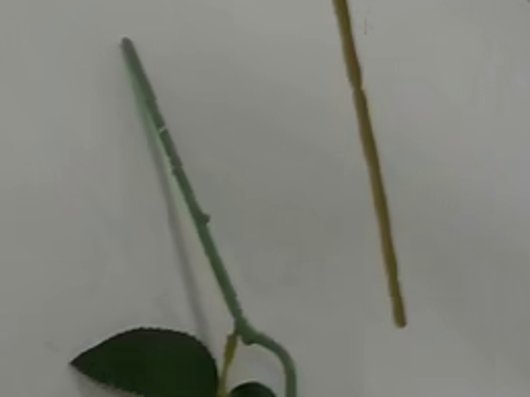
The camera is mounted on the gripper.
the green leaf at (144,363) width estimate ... 27 millimeters
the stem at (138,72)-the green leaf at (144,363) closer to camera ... The green leaf
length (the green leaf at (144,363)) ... 51 millimeters
